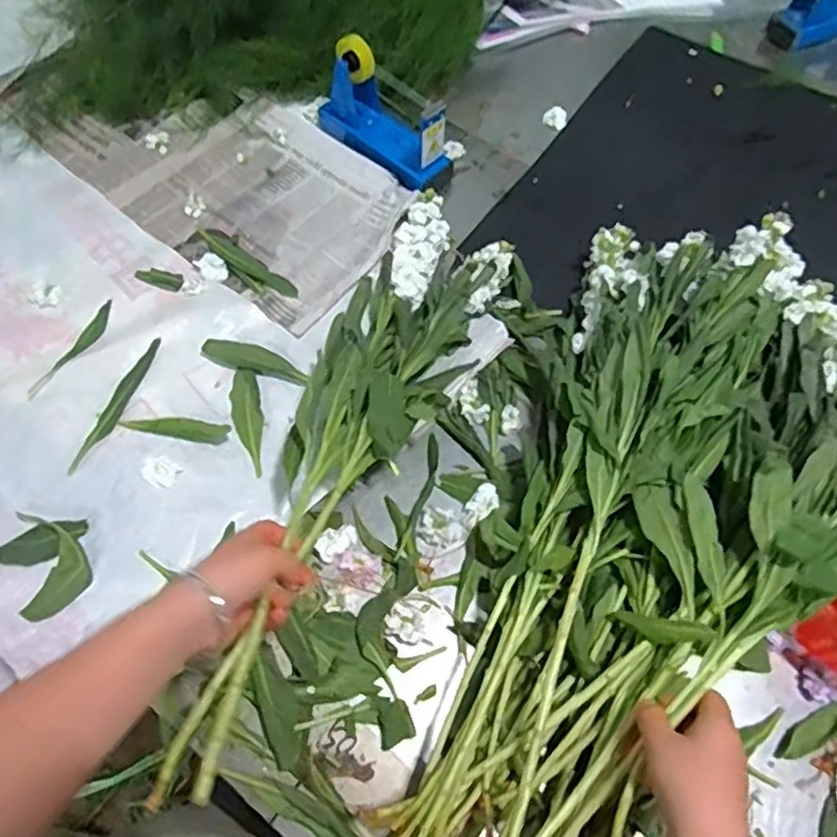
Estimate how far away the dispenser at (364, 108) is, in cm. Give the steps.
Edge pixels: (331, 82), (452, 167)
Actual size ≈ 19.2 cm
Apparent size = sqrt((452 - 331)^2 + (167 - 82)^2) = 148 px
Focal length ≈ 680 px
Depth = focal length * actual size / apparent size = 680 * 19.2 / 148 = 88.2 cm
